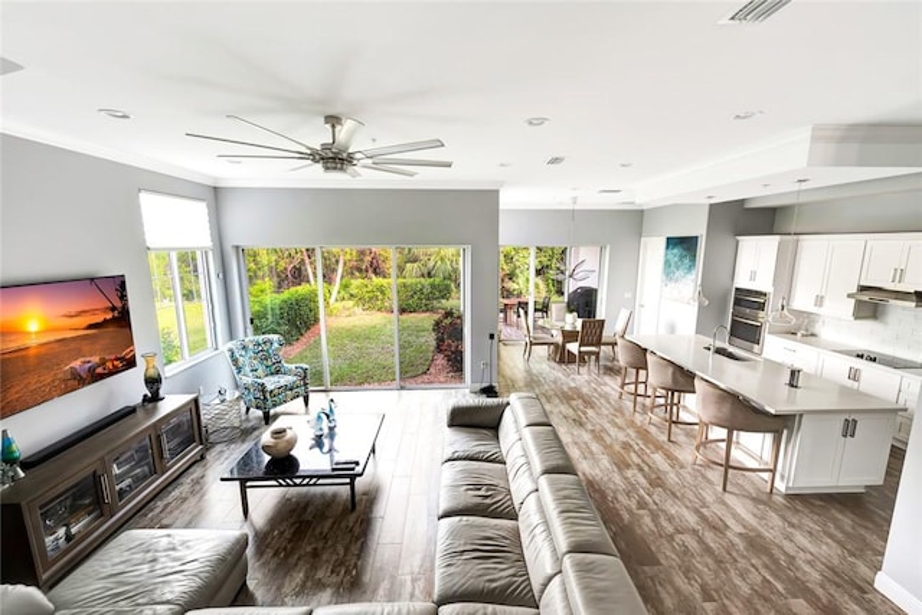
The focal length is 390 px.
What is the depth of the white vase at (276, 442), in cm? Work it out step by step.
Edge pixels: (260, 442), (297, 442)
True span ≈ 30.1 cm
Span in the image = 297 − 260 = 37 px
Distance = focal length × true span / span in the image = 390 × 30.1 / 37 = 317.3 cm
